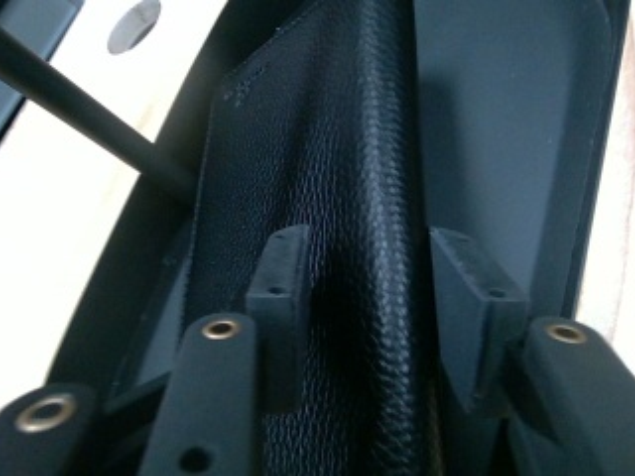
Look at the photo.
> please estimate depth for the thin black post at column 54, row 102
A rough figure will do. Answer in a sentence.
The camera sees the thin black post at column 54, row 102 at a depth of 13 centimetres.
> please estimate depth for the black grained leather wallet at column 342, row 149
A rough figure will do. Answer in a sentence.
The camera sees the black grained leather wallet at column 342, row 149 at a depth of 11 centimetres.
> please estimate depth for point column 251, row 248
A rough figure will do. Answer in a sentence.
The camera sees point column 251, row 248 at a depth of 13 centimetres.
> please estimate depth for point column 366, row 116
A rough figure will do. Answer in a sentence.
The camera sees point column 366, row 116 at a depth of 11 centimetres.
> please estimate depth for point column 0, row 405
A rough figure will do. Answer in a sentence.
The camera sees point column 0, row 405 at a depth of 20 centimetres.
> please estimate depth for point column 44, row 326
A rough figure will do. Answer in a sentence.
The camera sees point column 44, row 326 at a depth of 21 centimetres.
